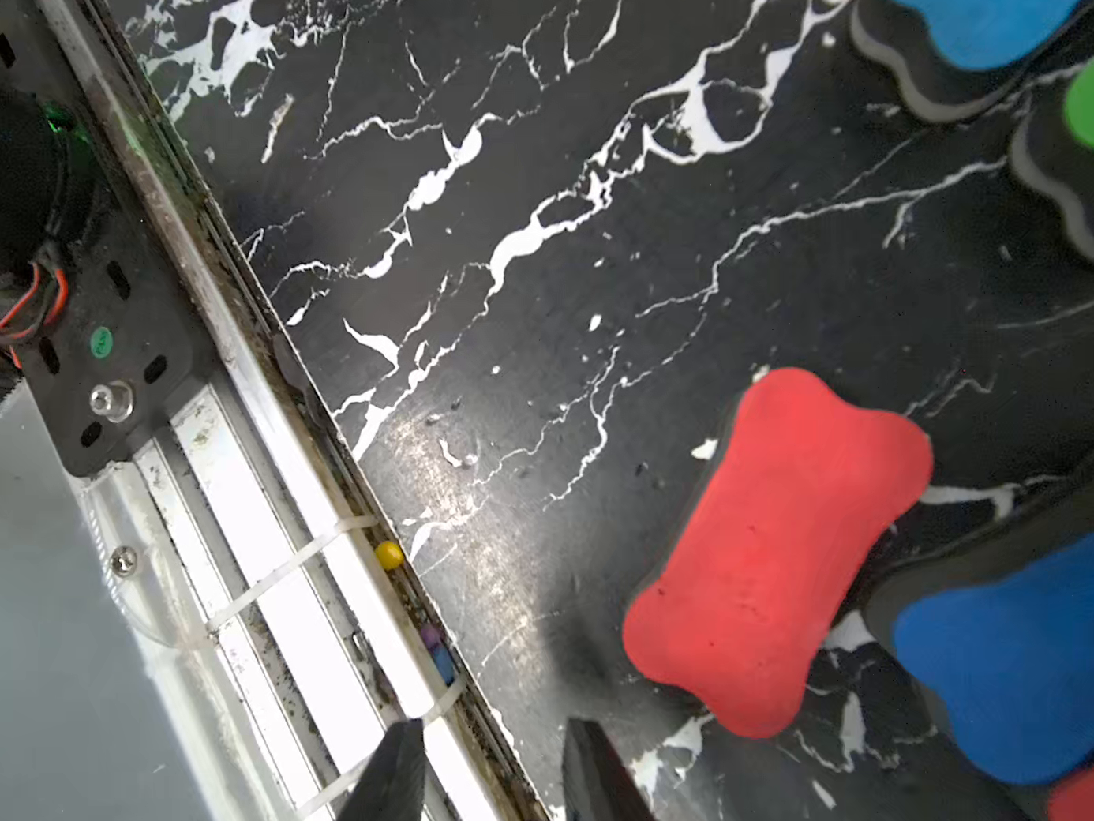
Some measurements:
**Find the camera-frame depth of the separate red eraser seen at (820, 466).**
11.0 cm

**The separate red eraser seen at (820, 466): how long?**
6.5 cm

